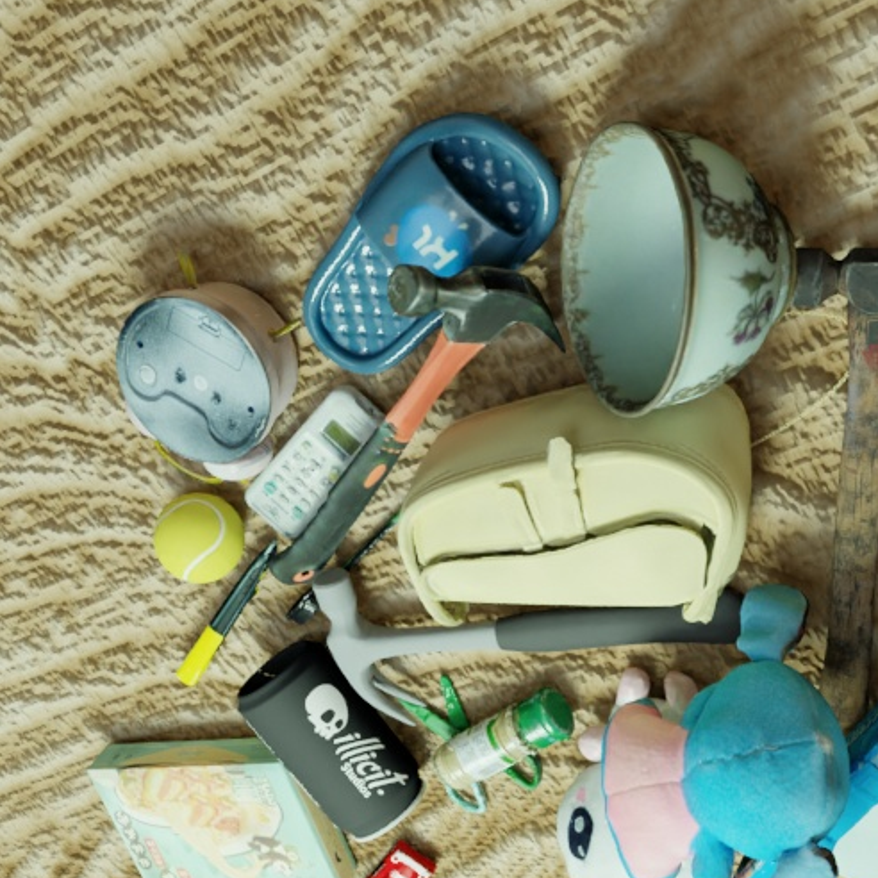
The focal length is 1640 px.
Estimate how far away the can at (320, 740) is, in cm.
124.2
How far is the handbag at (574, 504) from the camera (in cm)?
102.7
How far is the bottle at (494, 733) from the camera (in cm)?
120.3
